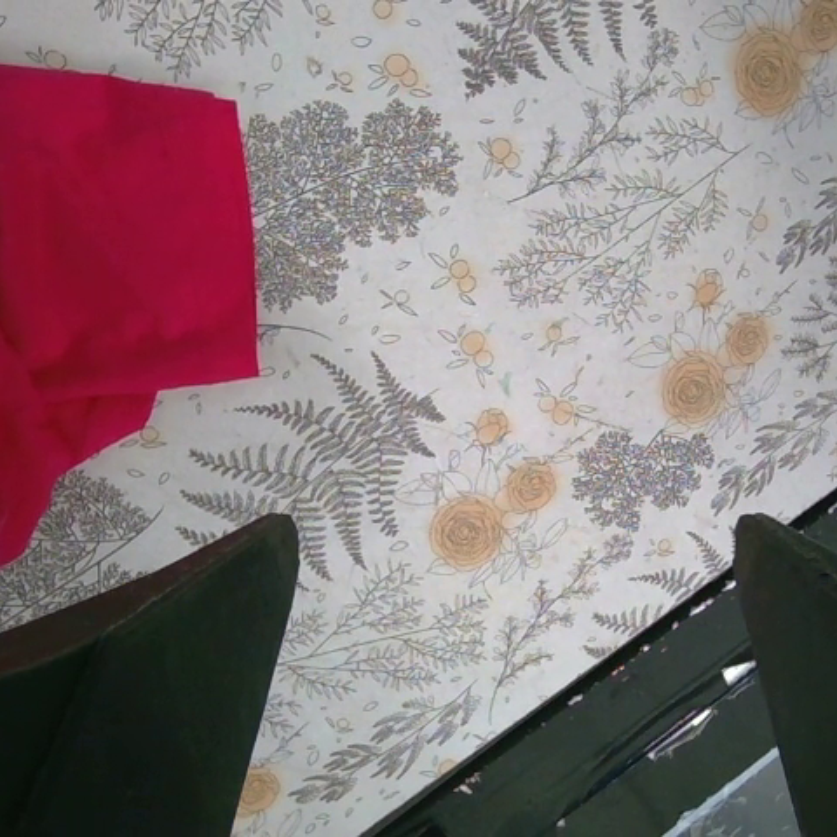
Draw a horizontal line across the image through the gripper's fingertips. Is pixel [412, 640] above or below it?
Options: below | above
below
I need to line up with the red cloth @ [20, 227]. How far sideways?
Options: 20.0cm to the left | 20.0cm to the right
20.0cm to the left
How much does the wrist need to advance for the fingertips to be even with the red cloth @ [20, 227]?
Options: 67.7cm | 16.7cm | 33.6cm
16.7cm
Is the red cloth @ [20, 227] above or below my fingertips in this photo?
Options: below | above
above
